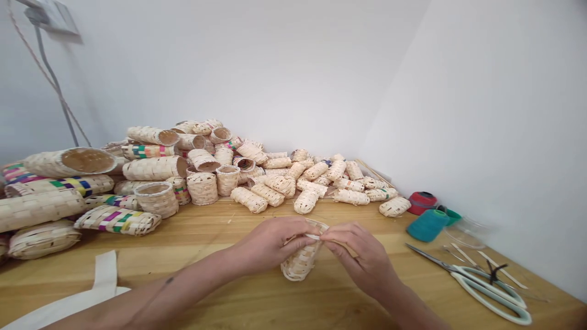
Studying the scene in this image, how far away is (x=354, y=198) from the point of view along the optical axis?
47.4cm

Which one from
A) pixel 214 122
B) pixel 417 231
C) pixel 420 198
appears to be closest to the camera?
pixel 417 231

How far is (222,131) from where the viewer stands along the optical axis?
0.566 metres

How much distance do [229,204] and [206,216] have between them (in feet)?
0.233

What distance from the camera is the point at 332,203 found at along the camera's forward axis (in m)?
0.489

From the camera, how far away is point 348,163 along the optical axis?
652mm

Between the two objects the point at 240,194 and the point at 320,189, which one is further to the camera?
the point at 320,189

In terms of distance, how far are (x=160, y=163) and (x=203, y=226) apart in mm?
240

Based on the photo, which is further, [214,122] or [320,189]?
[214,122]

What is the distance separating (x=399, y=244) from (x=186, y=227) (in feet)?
1.662

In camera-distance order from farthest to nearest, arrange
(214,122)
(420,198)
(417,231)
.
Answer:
(214,122)
(420,198)
(417,231)

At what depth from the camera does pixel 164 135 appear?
43.9 cm

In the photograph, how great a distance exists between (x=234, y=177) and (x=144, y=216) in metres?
0.209

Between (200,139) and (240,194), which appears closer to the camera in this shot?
(240,194)

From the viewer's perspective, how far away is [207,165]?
467 mm

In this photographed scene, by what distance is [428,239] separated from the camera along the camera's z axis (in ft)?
1.212

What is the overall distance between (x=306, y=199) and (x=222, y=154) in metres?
0.341

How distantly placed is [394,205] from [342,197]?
0.153 metres

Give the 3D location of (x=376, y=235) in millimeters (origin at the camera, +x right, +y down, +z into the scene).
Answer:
(217, 239, 372)

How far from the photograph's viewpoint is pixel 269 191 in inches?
16.88

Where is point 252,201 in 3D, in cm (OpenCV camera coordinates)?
(-10.5, 12.6, 38.3)

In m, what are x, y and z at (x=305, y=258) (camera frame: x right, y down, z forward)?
(0.021, 0.194, 0.229)

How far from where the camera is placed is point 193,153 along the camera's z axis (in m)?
0.423
